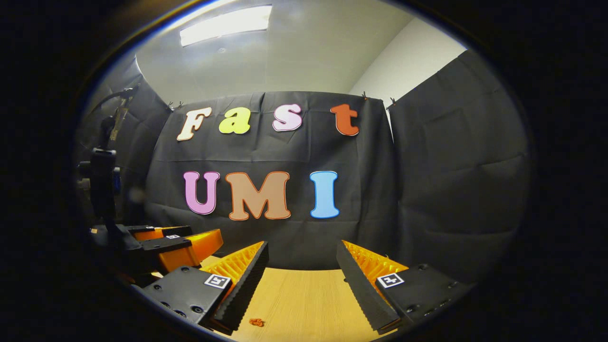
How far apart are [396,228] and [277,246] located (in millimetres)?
705

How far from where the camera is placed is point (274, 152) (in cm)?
88.9

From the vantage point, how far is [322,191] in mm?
837

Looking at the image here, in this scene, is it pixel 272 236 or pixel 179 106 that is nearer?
pixel 272 236

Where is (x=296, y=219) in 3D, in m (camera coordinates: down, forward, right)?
(0.202, 0.820, -0.012)

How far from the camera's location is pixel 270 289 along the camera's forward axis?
554 millimetres

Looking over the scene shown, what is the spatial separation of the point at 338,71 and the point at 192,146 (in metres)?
1.872

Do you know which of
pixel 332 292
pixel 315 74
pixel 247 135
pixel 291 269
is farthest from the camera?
pixel 315 74

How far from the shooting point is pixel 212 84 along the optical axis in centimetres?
148.0

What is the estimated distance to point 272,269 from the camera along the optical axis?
2.594ft

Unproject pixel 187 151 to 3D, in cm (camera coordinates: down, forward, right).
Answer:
(-27.6, 87.4, -78.4)

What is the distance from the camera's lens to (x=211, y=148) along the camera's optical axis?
909 millimetres

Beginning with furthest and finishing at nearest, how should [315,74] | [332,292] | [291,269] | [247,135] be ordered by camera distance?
[315,74] > [247,135] > [291,269] > [332,292]

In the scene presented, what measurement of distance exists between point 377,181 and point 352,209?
0.793 feet

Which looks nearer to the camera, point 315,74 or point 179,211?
point 179,211

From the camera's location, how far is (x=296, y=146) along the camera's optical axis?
88.7 centimetres

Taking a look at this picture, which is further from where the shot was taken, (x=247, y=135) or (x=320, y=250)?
(x=247, y=135)

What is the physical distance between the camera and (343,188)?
837 millimetres

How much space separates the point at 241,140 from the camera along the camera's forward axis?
0.926 meters

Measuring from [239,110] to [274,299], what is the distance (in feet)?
4.242

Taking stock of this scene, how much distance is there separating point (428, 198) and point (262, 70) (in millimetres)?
2160

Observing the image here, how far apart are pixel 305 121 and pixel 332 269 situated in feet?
3.375

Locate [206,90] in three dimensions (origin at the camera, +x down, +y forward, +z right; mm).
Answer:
(-1596, 1573, -1362)
